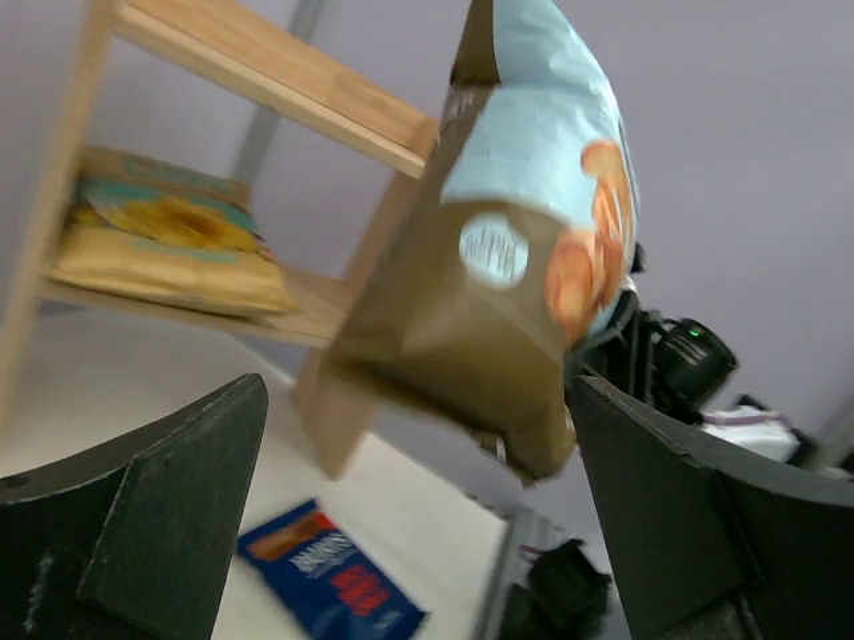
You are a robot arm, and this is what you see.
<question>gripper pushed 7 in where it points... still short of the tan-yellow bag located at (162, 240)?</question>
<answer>yes</answer>
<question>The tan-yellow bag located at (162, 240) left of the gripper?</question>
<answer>yes</answer>
